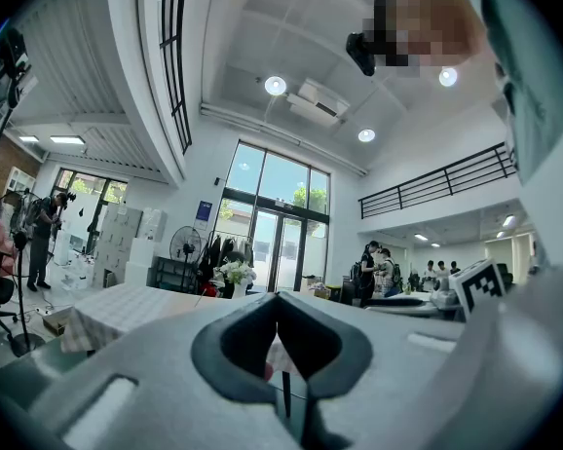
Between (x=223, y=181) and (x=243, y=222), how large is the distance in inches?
45.91

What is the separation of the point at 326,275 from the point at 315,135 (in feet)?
15.57

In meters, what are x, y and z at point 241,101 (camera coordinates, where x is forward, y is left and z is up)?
(3.712, 1.262, 3.941)

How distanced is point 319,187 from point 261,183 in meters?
2.12

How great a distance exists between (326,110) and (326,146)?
194.3cm

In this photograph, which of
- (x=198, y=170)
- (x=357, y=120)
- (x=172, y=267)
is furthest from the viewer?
(x=357, y=120)

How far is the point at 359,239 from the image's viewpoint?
16.246 feet

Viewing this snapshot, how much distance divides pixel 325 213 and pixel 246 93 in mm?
4632

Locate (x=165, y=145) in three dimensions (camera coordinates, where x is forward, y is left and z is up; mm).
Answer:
(1780, 1868, 1280)

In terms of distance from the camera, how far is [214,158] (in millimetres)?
3418

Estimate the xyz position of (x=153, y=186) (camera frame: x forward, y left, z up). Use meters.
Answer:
(2.710, 3.032, 0.906)

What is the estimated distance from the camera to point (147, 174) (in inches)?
102.81

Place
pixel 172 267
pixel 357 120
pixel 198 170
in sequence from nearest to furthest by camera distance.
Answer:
pixel 172 267, pixel 198 170, pixel 357 120

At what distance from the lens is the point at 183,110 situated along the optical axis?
212.1cm

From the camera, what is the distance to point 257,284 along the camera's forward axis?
12.009ft

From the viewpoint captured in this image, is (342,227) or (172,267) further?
(342,227)

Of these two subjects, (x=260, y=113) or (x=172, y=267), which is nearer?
(x=172, y=267)

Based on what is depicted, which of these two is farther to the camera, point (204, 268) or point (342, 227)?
point (342, 227)

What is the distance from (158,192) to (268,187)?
2916 mm

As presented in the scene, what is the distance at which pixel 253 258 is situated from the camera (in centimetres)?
339.7

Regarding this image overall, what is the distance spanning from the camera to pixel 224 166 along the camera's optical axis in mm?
3496

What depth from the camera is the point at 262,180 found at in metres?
4.16

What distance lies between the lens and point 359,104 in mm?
3343
